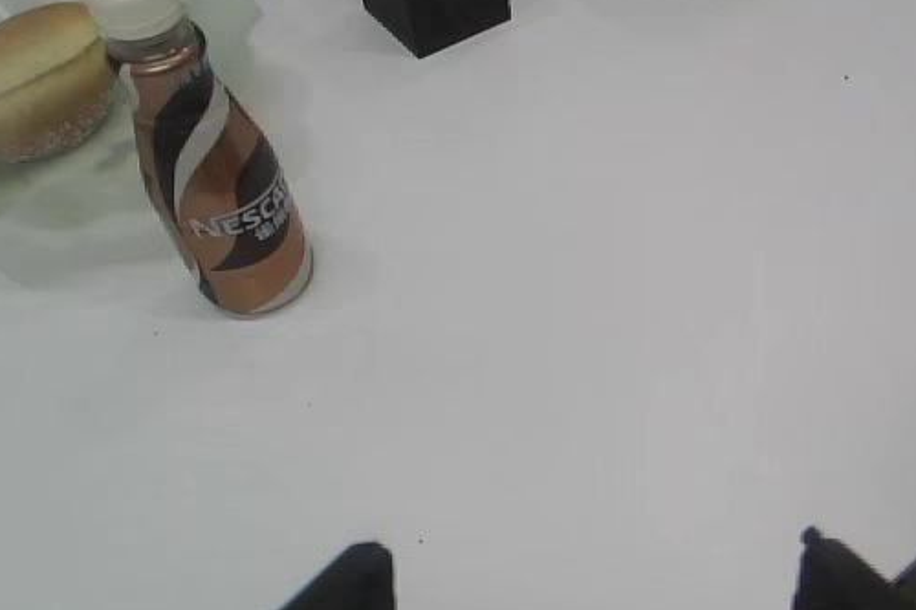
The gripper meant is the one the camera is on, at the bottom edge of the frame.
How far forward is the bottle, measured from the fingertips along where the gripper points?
Around 285mm.
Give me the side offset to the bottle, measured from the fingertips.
Left: 159mm.
